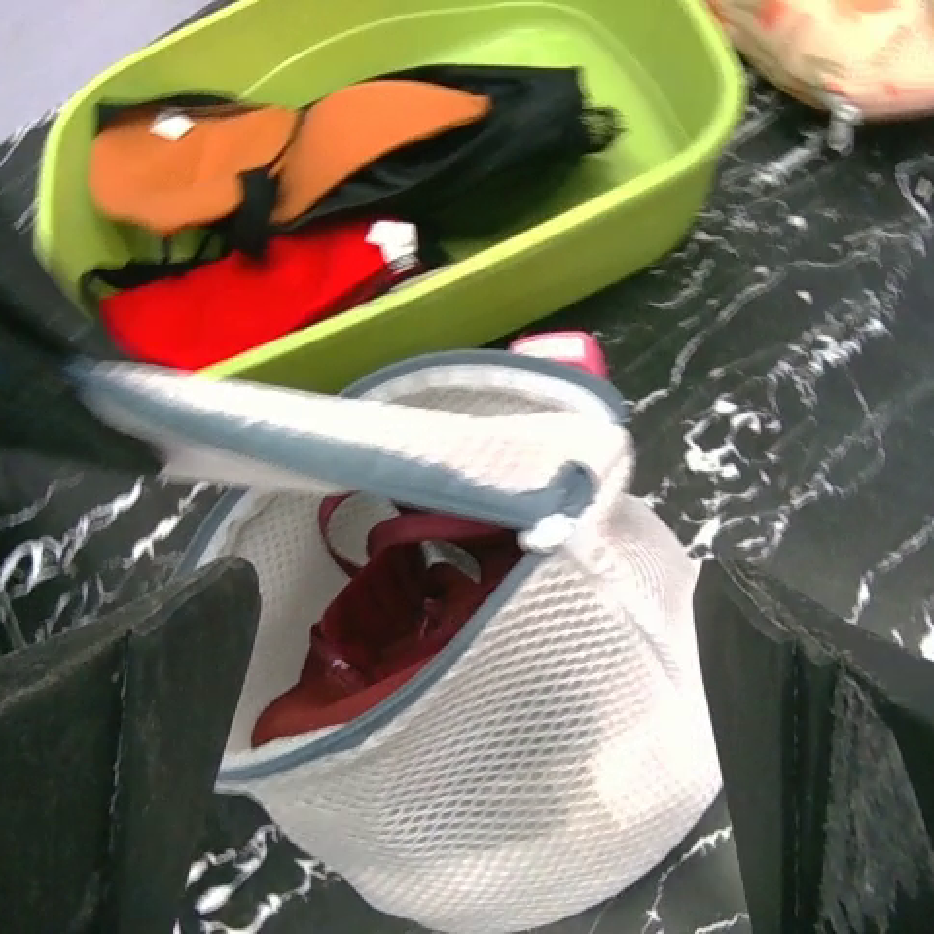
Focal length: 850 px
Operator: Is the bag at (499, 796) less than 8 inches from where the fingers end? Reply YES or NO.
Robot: YES
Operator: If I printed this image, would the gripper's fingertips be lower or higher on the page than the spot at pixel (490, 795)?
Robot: higher
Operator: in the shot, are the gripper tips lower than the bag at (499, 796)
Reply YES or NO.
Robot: NO
